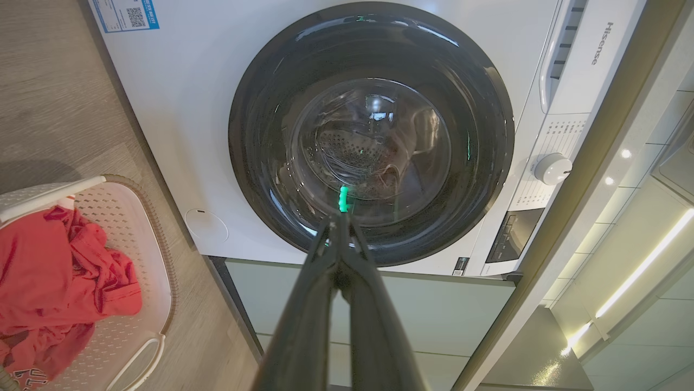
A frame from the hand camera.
Suppose the laundry basket at 111,201 gets flicked horizontally so it leaves the picture as soon as possible. Does it go right or left? Answer: left
Left or right: which direction should I push the laundry basket at 111,201 to widen its gap from the photo's centre line? Answer: left
Of the left or right border of the picture, which does the round knob sit away from? Answer: left
